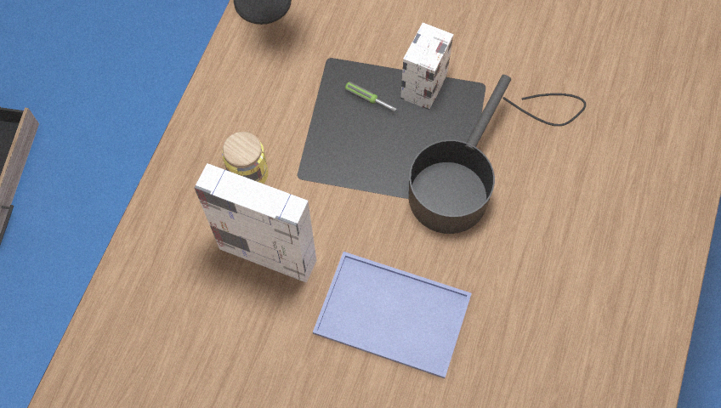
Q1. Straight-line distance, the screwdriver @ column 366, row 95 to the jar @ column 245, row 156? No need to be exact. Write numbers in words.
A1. thirty-three centimetres

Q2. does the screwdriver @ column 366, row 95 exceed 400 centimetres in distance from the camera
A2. no

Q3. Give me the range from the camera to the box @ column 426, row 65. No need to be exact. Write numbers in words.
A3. one hundred eighty-one centimetres

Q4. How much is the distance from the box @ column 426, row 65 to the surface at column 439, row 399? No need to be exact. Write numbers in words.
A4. sixty-six centimetres

